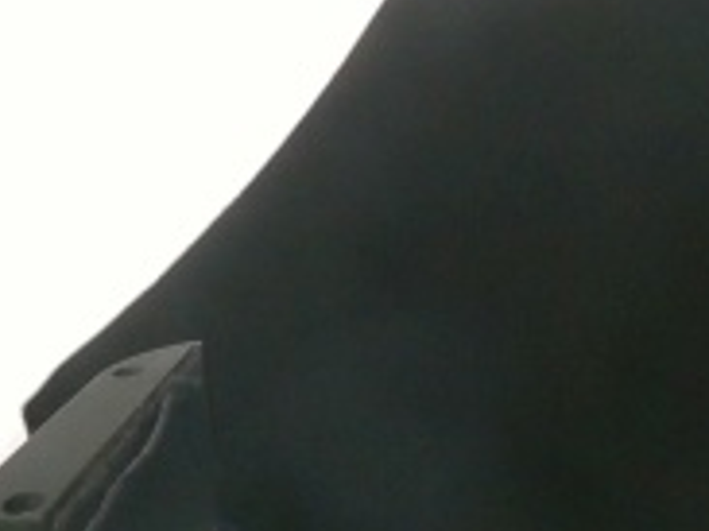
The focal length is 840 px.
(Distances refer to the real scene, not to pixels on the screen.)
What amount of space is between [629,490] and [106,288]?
0.326 ft

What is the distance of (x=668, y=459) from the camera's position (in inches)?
5.07

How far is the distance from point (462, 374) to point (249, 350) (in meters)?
0.04

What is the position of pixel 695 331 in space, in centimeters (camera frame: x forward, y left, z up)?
(14.9, -6.3, -1.2)

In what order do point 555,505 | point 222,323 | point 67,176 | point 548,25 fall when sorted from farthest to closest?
point 548,25 → point 67,176 → point 222,323 → point 555,505

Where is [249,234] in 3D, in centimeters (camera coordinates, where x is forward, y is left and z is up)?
(16.5, 2.0, 0.6)

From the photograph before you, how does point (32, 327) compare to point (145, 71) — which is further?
point (145, 71)

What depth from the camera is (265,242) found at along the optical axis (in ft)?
0.54

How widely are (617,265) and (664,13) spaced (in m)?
0.08

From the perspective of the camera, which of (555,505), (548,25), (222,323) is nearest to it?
(555,505)

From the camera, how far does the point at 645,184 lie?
0.560 ft

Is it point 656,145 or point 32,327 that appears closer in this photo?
point 32,327

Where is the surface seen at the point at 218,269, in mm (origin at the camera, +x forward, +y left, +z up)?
(159, 25, -1)

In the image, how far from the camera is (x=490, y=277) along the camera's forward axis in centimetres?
15.8

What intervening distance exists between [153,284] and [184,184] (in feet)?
0.08

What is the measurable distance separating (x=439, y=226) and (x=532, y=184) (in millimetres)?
22

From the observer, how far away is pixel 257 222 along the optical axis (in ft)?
0.55

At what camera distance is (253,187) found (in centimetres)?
17.2

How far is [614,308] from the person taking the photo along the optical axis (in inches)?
6.03

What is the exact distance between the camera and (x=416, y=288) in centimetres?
15.6

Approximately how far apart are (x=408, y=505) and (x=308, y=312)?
43mm

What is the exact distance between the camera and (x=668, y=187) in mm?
170

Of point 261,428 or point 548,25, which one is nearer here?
point 261,428
